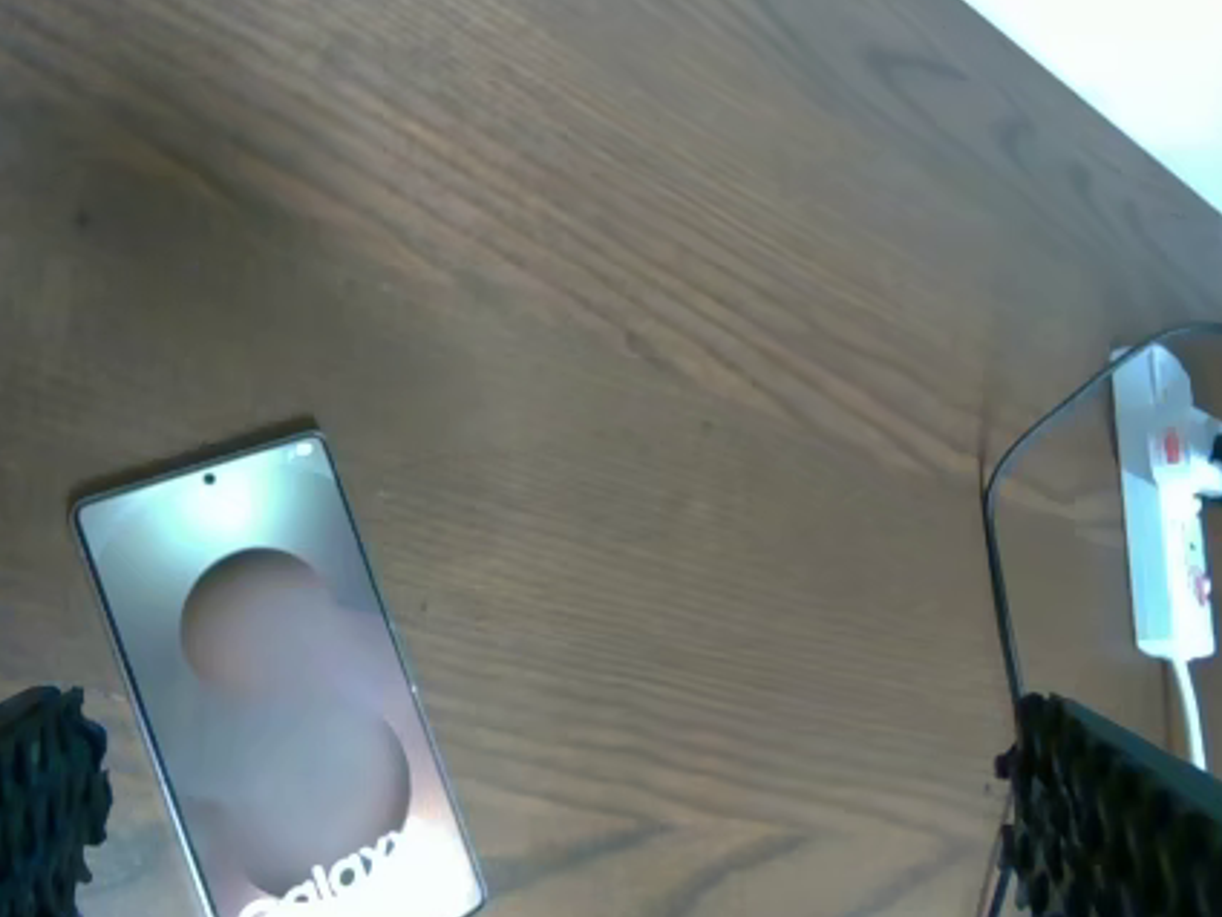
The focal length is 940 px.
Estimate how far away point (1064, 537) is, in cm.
56.3
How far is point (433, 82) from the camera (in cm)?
36.8
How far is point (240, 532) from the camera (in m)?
0.281
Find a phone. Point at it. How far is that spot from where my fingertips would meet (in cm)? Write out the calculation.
Where the fingertips would meet: at (565, 748), depth ≈ 9.5 cm
Phone: at (275, 699), depth ≈ 27.8 cm
Forward = object depth − fingertip depth = 27.8 − 9.5 = 18.3 cm
Right of the fingertips ≈ -8.9 cm
Down from the fingertips ≈ 5.0 cm
Total distance = √(forward² + right² + down²) = √(18.3² + (-8.9)² + 5.0²) = 21.0 cm
